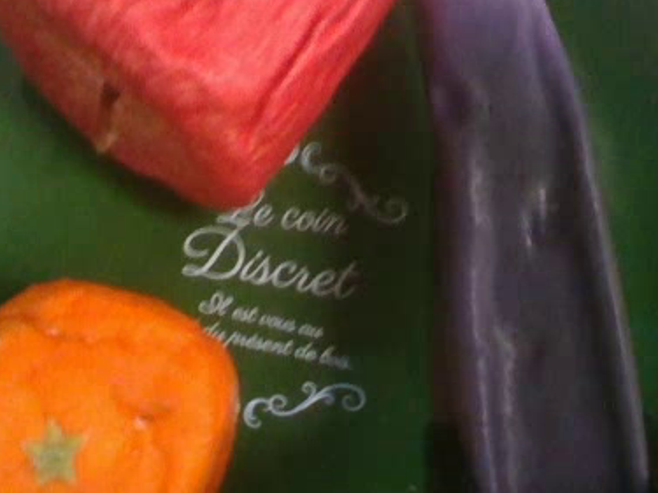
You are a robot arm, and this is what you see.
Question: How far is the spot at x=150, y=50 from where the picture was taken?
Answer: 18.6 centimeters.

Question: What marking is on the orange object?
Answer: A green star shape

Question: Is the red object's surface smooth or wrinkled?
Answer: Wrinkled

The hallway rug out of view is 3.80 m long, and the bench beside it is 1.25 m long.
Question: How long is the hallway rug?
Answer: 3.80 m

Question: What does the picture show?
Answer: A red wrinkled object, an orange fruit-like object and a long dark purple object lie on a green surface printed with white script.

